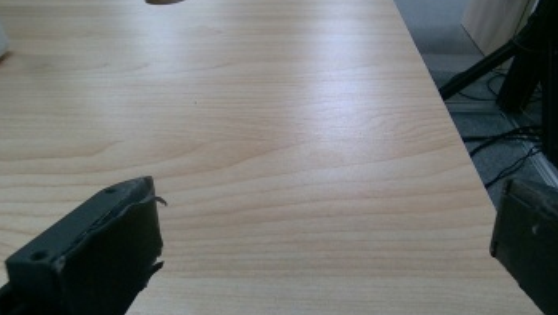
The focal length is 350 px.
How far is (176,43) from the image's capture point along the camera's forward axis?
308mm

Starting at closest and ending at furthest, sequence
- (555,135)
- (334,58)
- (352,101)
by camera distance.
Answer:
(352,101) → (334,58) → (555,135)

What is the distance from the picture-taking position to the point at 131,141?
0.206m

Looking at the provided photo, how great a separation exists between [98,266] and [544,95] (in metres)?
1.271

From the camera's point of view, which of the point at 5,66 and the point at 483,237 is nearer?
the point at 483,237

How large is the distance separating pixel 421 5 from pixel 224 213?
231.8 cm

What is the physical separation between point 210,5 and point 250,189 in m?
0.279

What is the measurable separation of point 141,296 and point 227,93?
14.7 cm

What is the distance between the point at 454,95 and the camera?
122.6cm

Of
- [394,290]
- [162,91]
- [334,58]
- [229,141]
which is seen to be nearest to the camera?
[394,290]

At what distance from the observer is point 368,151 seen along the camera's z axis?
188mm

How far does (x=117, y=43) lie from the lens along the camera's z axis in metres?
0.313

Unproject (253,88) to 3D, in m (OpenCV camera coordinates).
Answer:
(-0.017, -0.048, 0.244)

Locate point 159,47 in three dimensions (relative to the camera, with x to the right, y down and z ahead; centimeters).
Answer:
(-10.1, -9.4, 30.3)

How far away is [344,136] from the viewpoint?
0.198m

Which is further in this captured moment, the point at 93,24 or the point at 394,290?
the point at 93,24

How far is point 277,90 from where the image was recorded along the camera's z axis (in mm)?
240

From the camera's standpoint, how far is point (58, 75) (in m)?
0.273

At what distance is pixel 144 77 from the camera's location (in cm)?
26.4

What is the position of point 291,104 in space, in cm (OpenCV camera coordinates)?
(0.9, -3.4, 22.6)

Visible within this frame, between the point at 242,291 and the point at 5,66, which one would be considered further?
the point at 5,66

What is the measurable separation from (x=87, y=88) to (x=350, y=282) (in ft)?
0.747

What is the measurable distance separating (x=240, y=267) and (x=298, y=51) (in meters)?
0.197
